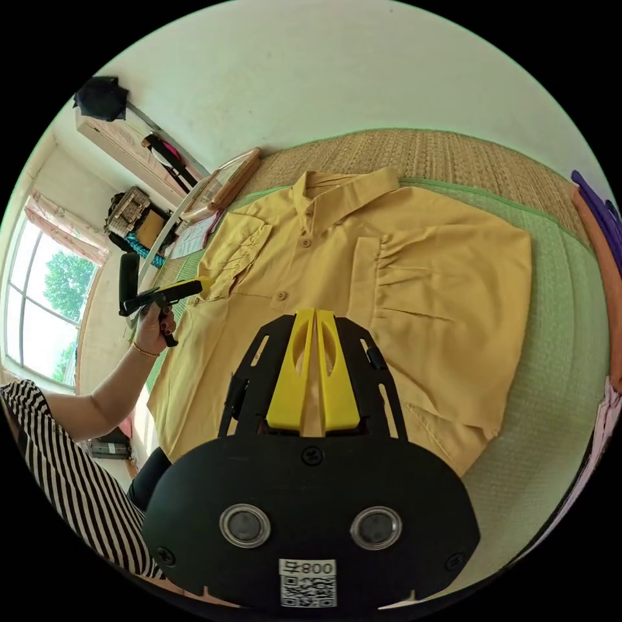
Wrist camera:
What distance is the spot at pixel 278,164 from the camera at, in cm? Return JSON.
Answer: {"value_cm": 54.0}
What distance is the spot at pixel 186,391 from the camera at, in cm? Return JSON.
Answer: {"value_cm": 36.9}
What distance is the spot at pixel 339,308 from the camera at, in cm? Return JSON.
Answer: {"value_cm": 26.5}
